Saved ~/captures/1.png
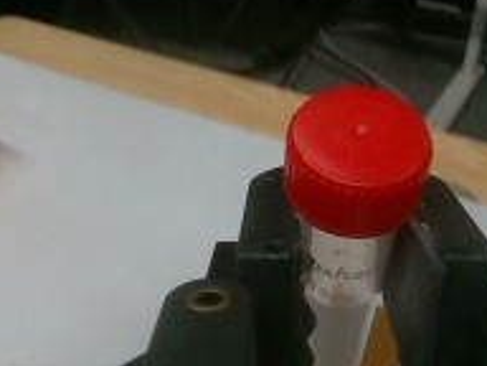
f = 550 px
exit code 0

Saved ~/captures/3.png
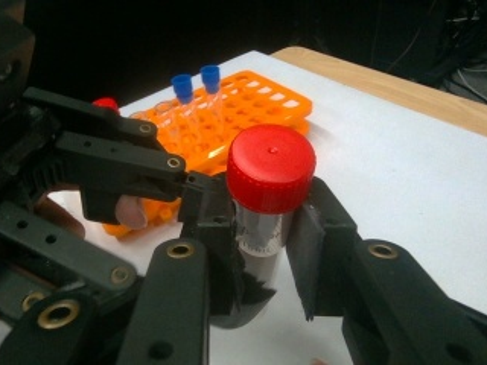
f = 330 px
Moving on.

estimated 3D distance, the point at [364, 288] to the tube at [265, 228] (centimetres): 2.7
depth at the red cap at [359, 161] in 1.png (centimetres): 6.5
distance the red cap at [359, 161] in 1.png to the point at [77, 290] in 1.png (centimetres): 27.9
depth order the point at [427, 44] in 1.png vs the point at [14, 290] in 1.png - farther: point at [427, 44] in 1.png
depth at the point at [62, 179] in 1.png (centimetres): 39.4
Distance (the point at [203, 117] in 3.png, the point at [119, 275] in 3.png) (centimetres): 27.2
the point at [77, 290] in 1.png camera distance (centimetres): 31.6
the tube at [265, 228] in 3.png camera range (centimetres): 8.3
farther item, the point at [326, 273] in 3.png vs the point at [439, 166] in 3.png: point at [439, 166] in 3.png
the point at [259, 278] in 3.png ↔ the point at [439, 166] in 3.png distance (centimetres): 29.6
